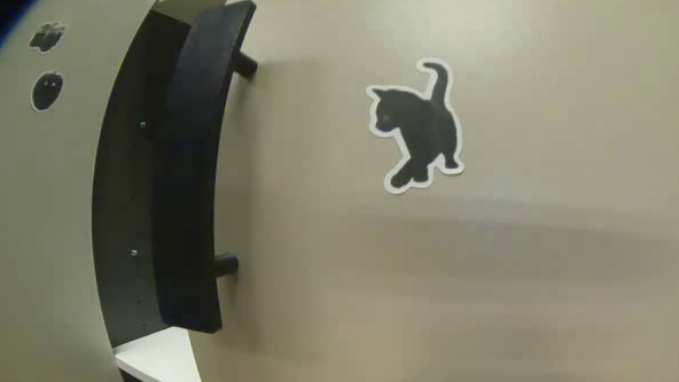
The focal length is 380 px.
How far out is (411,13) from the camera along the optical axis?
0.155 metres

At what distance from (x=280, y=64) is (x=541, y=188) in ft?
0.463

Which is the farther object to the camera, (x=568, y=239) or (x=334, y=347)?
(x=334, y=347)

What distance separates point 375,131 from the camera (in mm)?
155

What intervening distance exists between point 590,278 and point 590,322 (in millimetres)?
23

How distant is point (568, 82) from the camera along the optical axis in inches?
5.01

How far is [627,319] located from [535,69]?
132 millimetres

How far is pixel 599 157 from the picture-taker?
0.120 m

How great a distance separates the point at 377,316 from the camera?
0.489 ft

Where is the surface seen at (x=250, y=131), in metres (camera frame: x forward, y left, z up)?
(0.178, 0.046, 0.034)

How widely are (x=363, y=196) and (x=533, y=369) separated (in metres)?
0.114

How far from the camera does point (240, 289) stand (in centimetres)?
17.5

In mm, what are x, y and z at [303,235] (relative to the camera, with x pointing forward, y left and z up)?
(163, 17, -22)

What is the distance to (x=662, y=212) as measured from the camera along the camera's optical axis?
0.353 ft

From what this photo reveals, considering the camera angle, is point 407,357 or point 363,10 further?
point 363,10

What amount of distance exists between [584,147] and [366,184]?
9.3cm

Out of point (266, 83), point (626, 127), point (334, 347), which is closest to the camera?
point (626, 127)

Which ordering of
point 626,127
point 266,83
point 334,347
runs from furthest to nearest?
point 266,83
point 334,347
point 626,127

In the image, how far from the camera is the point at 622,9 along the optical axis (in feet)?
0.391

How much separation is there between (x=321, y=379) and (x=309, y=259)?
0.067 m

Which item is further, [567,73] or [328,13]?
[328,13]

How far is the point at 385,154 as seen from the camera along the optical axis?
15.2cm

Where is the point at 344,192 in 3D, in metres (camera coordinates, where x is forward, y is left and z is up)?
(0.158, -0.002, -0.001)
